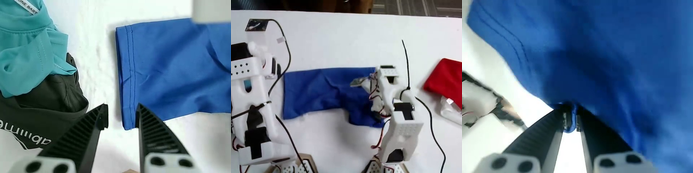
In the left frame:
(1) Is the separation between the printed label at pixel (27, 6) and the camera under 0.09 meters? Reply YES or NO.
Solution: NO
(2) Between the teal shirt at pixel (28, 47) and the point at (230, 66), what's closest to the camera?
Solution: That's the teal shirt at pixel (28, 47).
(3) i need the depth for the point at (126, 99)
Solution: It's roughly 0.249 meters from the lens.
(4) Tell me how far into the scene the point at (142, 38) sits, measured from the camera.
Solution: Roughly 0.235 meters from the viewpoint.
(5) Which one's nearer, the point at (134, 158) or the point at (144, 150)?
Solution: The point at (144, 150) is the nearer one.
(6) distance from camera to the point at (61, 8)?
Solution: Its depth is about 0.236 meters.
